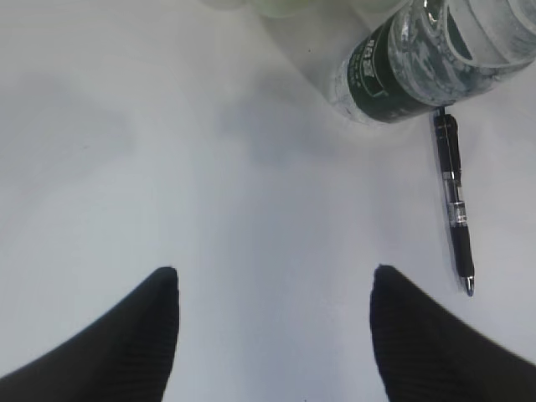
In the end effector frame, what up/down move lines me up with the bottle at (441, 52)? 6.2 cm up
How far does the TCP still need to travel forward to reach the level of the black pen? roughly 20.3 cm
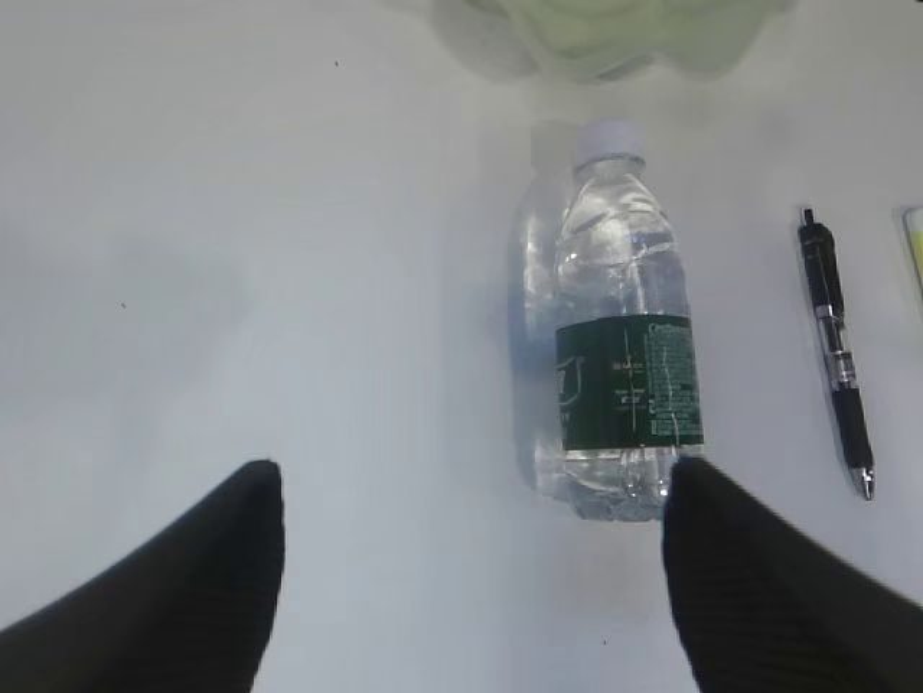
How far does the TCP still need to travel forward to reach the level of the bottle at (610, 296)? roughly 18.1 cm
